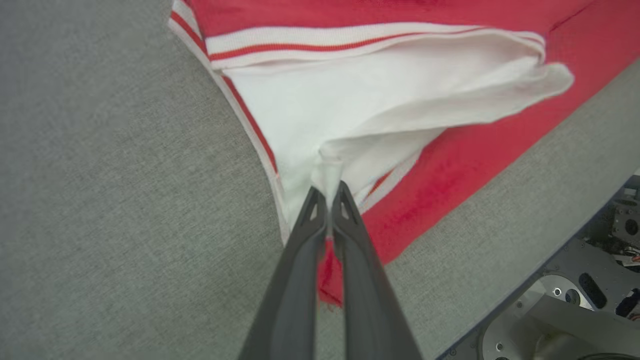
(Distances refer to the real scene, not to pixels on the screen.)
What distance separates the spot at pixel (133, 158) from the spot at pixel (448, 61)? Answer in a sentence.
The distance from the spot at pixel (133, 158) to the spot at pixel (448, 61) is 18.7 cm.
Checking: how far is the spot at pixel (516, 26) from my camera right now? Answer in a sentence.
The distance from the camera to the spot at pixel (516, 26) is 15.6 cm.
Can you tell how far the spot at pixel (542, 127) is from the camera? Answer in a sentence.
The depth of the spot at pixel (542, 127) is 15.5 cm.
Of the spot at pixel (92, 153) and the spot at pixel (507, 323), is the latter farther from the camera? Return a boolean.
True
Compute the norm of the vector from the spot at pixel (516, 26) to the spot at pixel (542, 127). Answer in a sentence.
The spot at pixel (542, 127) lies at a distance from the spot at pixel (516, 26) of about 7.0 cm.
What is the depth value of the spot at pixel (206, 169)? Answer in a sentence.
The distance from the camera to the spot at pixel (206, 169) is 13.8 cm.
